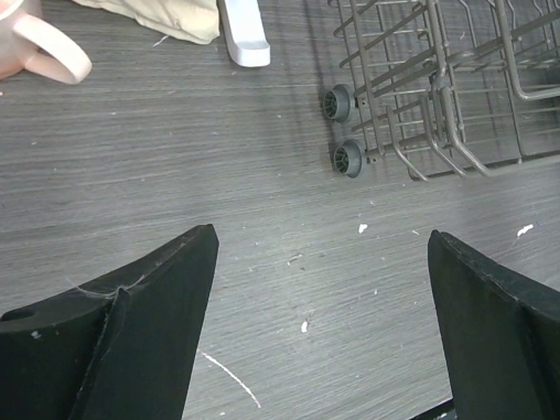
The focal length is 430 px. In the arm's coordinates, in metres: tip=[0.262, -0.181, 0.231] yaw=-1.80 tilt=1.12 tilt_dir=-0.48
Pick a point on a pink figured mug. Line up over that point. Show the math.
Pink figured mug: at (10, 31)
Spot straight below the gripper: (195, 251)
Error right in the image ≈ -0.124 m
Error up in the image ≈ 0.116 m
Image right, in the arm's axes = (cos(yaw), sin(yaw)) = (cos(-1.80), sin(-1.80)) = (-0.227, -0.974)
Image up, in the arm's axes = (-sin(yaw), cos(yaw)) = (0.974, -0.227)
Move = error right × image right + error up × image up = -0.124 × (-0.227, -0.974) + 0.116 × (0.974, -0.227) = (0.141, 0.094) m
Goal = tip + move = (0.262, -0.181) + (0.141, 0.094) = (0.403, -0.087) m
Length of the move = √(0.141² + 0.094²) = 0.169 m
Already lined up (within 0.02 m)? 0.169 ≥ 0.02, so no
